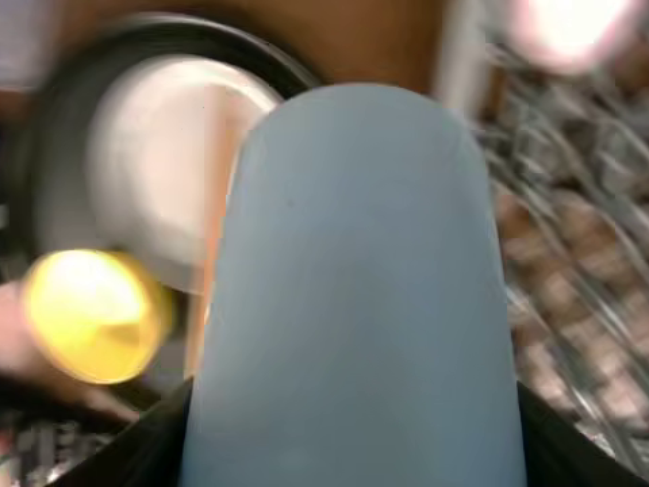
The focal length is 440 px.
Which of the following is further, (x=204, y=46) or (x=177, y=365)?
(x=177, y=365)

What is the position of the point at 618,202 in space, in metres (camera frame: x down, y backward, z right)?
(-0.028, -0.279, 0.197)

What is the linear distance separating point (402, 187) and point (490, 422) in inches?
1.56

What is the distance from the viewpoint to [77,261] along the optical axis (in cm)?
38.4

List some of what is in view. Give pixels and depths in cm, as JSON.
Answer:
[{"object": "blue cup", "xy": [356, 271], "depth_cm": 6.7}]

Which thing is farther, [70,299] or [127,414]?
[127,414]

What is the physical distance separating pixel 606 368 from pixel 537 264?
0.292 feet

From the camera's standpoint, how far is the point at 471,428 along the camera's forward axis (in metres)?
0.061

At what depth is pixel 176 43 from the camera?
35.0 centimetres

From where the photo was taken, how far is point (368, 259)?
68 millimetres

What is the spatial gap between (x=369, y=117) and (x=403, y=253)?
0.095ft

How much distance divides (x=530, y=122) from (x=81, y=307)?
1.330 feet

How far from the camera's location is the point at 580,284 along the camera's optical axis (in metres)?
0.299

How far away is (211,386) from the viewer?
0.230ft

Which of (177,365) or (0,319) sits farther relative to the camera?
(0,319)

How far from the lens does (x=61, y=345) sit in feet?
1.341

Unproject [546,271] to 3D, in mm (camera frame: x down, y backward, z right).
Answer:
(20, -308, 162)

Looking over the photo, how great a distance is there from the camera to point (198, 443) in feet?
0.221
